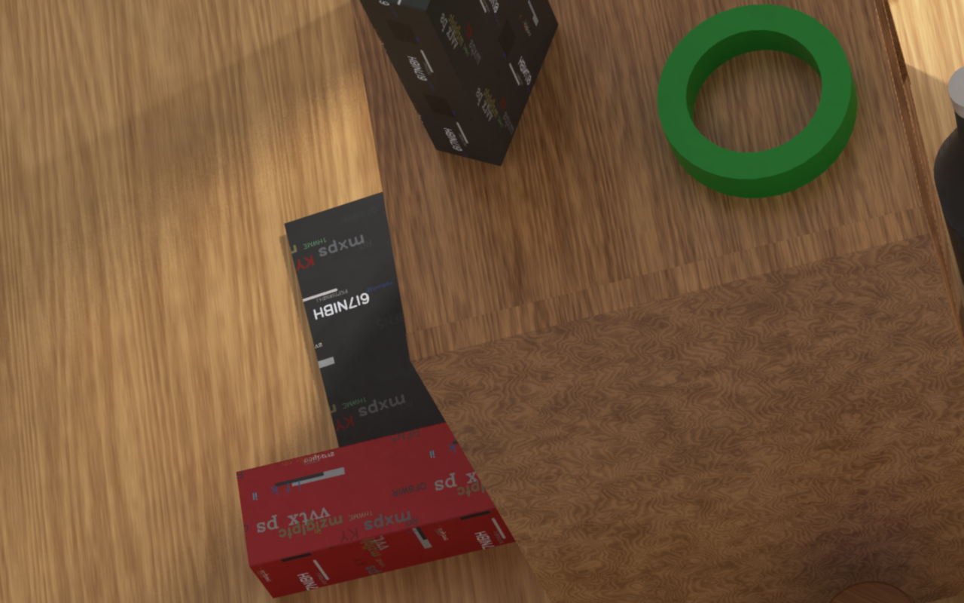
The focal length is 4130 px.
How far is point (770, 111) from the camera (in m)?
2.297
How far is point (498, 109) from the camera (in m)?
2.293
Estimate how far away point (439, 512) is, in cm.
275.7
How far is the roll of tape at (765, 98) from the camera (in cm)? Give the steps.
True size ≈ 10.7 cm
Opposite edges: (664, 132), (850, 70)
Size in the image = √((850 - 664)² + (132 - 70)²) = 196 px
Distance from the camera = focal length · true size / size in the image = 4130 · 10.7 / 196 = 225.5 cm
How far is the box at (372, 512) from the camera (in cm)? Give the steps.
True size ≈ 9.1 cm
Opposite edges: (356, 443), (386, 571)
Size in the image = √((386 - 356)² + (571 - 443)²) = 131 px
Distance from the camera = focal length · true size / size in the image = 4130 · 9.1 / 131 = 286.9 cm
